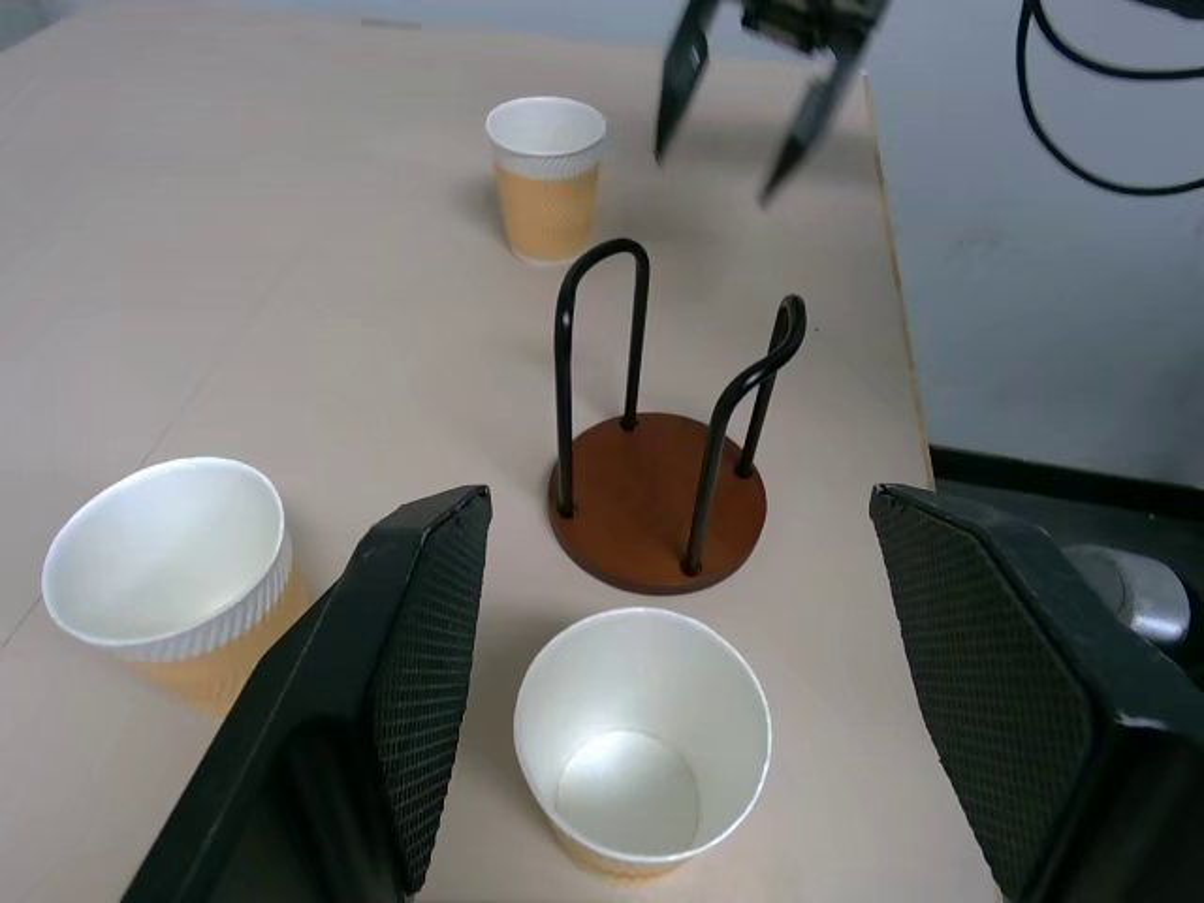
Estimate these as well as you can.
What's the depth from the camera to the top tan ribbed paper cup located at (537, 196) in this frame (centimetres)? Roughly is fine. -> Roughly 44 centimetres.
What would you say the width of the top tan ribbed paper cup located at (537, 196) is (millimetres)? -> Close to 60 millimetres.
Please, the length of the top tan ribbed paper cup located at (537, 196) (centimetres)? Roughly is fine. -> Maybe 10 centimetres.
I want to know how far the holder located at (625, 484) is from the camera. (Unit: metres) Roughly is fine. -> I'd estimate 0.35 metres.
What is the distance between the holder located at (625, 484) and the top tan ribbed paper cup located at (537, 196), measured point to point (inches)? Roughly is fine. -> Looks like 8 inches.
